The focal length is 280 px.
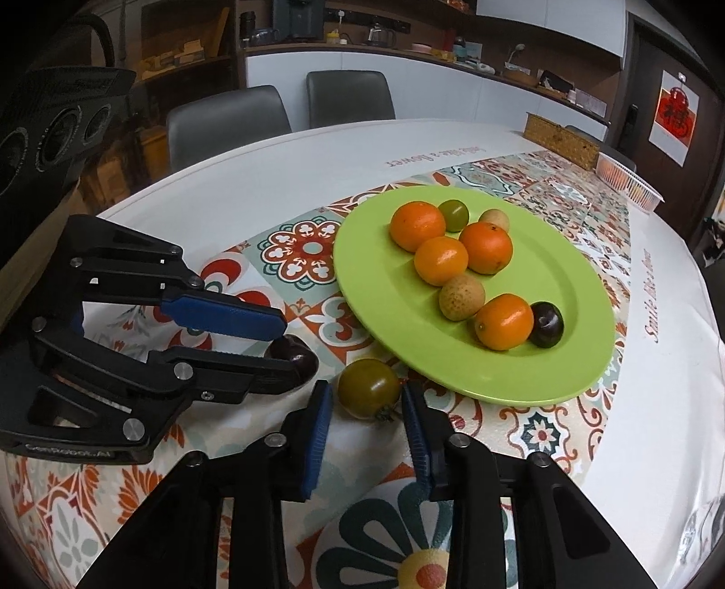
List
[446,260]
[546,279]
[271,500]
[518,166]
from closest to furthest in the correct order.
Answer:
[271,500], [446,260], [546,279], [518,166]

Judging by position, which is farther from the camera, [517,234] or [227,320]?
[517,234]

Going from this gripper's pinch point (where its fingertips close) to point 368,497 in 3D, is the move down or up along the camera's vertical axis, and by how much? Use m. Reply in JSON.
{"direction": "down", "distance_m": 0.043}

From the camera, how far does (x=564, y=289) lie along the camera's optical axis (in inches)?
7.16

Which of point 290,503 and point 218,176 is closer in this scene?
point 290,503

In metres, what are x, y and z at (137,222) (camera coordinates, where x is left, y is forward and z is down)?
(0.284, 0.245, -0.111)

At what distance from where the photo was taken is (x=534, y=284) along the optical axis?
0.611 feet

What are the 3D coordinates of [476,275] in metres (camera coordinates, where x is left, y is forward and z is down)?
(-0.079, 0.188, -0.026)

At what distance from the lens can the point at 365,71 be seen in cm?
80.4

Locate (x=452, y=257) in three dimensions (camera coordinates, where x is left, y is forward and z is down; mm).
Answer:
(-52, 161, -33)

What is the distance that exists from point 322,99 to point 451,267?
3.214 ft

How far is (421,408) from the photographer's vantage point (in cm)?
9.4

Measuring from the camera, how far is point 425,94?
1.106m

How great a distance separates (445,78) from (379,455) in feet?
5.672

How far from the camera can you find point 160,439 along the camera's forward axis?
0.200 ft

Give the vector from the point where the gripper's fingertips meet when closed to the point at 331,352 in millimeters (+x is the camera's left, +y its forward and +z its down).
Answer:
(20, 19, -15)

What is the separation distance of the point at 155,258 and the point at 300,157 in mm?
310

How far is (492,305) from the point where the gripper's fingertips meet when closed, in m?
0.078

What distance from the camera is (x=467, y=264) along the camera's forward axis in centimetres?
16.7

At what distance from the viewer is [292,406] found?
12.7 centimetres

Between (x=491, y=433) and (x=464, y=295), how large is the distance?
75 mm

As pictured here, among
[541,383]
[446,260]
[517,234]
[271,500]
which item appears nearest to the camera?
[271,500]

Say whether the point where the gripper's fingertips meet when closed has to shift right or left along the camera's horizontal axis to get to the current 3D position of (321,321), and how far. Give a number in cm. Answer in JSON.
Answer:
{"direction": "left", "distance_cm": 2.7}

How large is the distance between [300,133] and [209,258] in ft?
1.236

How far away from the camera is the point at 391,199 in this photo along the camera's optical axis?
0.224 metres

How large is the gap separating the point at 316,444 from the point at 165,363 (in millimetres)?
58
